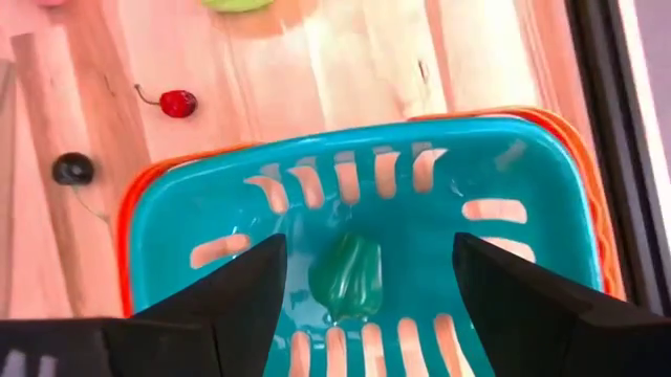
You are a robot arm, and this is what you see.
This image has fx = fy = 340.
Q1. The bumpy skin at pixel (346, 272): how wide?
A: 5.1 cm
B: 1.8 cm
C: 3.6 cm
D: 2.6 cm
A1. A: 5.1 cm

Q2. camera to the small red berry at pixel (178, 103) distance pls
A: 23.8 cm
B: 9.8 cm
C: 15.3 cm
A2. A: 23.8 cm

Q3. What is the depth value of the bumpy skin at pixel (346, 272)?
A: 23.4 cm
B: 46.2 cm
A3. A: 23.4 cm

